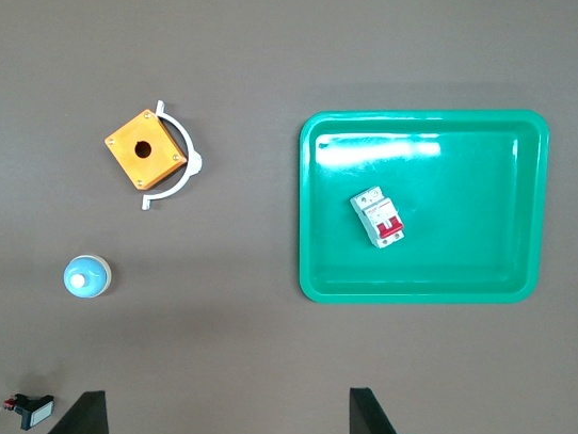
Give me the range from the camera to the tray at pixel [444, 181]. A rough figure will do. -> Roughly 0.58 meters.
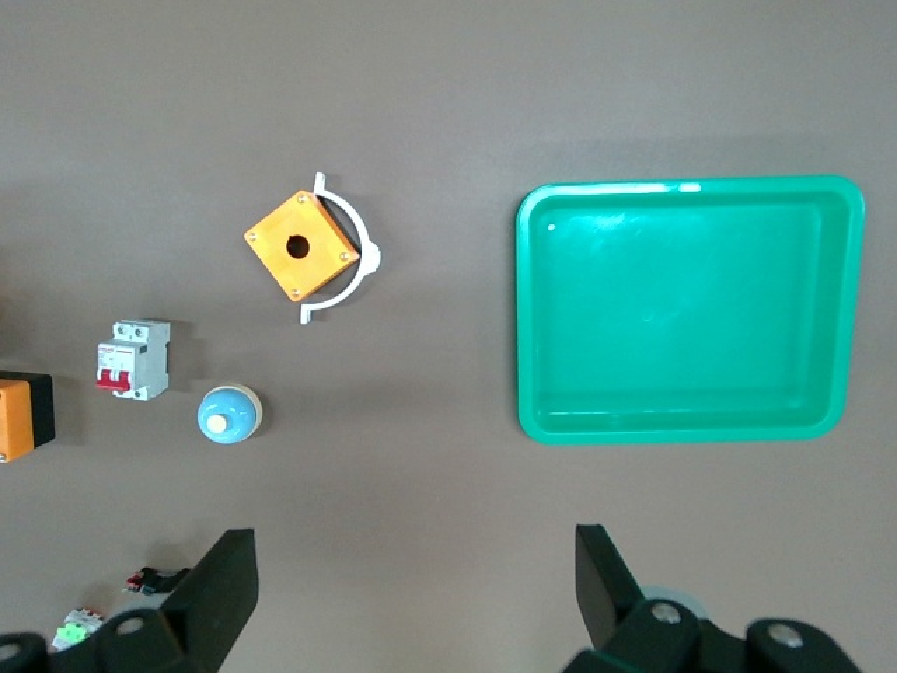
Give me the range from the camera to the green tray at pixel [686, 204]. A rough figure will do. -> Roughly 0.53 meters.
